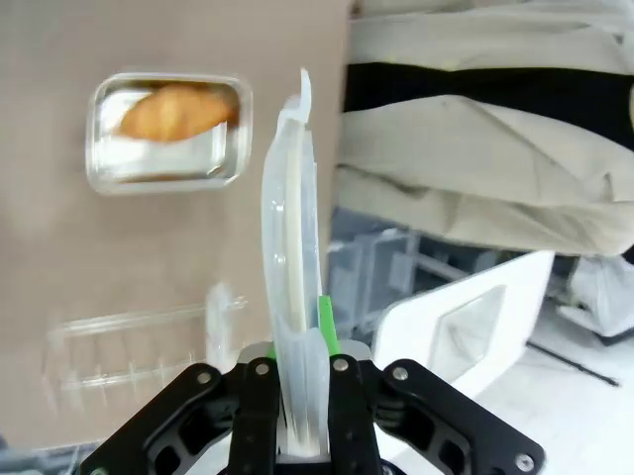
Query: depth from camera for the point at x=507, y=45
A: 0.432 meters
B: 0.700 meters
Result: A
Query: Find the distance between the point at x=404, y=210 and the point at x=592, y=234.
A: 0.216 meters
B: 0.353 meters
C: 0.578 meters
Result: B
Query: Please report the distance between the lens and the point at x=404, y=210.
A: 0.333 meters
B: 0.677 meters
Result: B
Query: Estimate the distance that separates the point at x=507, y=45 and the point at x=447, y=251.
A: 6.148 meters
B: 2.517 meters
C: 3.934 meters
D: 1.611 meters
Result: D
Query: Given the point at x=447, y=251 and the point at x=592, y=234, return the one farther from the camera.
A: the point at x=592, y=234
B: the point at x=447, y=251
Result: B
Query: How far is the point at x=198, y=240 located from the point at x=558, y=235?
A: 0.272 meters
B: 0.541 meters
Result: B
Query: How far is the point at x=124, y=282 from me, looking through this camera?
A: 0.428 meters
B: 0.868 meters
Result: A
